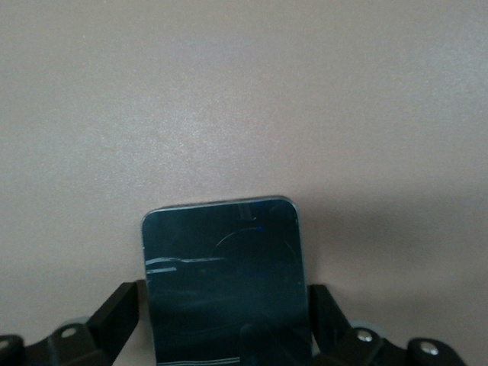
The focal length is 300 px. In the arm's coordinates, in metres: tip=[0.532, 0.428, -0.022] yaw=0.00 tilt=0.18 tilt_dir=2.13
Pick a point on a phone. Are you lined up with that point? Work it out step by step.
Phone: pixel (226, 277)
Spot straight below the gripper: (226, 291)
Offset right in the image ~ 0.004 m
Offset up in the image ~ 0.015 m
Image right, in the arm's axes = (cos(yaw), sin(yaw)) = (cos(0.00), sin(0.00)) = (1.000, 0.000)
Image up, in the arm's axes = (-sin(yaw), cos(yaw)) = (0.000, 1.000)
Move = offset right * image right + offset up * image up = 0.004 * (1.000, 0.000) + 0.015 * (0.000, 1.000) = (0.004, 0.015) m
Target = tip + move = (0.532, 0.428) + (0.004, 0.015) = (0.536, 0.443) m
Distance to move = sqrt(0.004**2 + 0.015**2) = 0.016 m
Lined up (within 0.02 m)? 0.016 < 0.02, so yes
